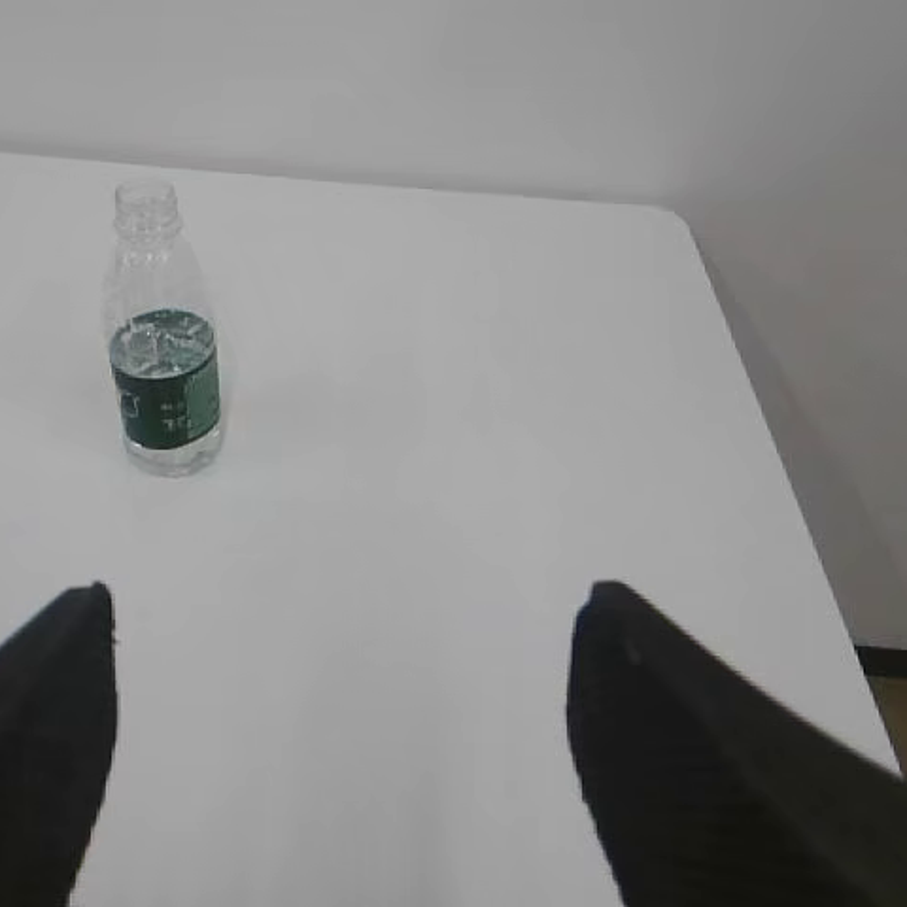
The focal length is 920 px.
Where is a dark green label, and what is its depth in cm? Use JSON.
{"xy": [167, 414], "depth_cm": 49.6}
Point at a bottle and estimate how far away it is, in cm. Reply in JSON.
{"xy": [159, 325], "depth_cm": 47.4}
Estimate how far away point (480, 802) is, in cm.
40.5
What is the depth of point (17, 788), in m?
0.085
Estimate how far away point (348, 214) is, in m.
0.752
